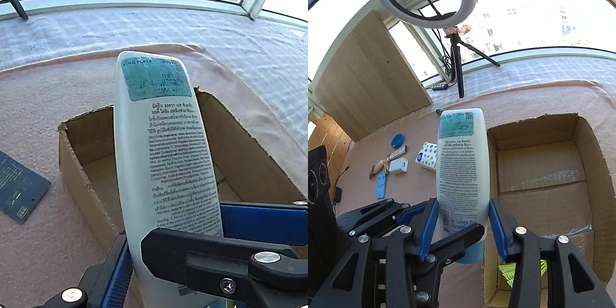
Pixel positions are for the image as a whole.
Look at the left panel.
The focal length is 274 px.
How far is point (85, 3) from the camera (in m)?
0.46
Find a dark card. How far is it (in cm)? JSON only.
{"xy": [1, 181], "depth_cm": 21.7}
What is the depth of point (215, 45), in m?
0.55
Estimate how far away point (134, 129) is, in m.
0.10
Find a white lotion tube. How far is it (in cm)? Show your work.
Position in the image: (165, 179)
Endpoints: (121, 211), (218, 195)
Size in the image = sqrt((218 - 121)**2 + (211 - 195)**2) = 98 px
Physical size ~ 4.0 cm
Distance = focal length * physical size / size in the image = 274 * 4.0 / 98 = 11.2 cm
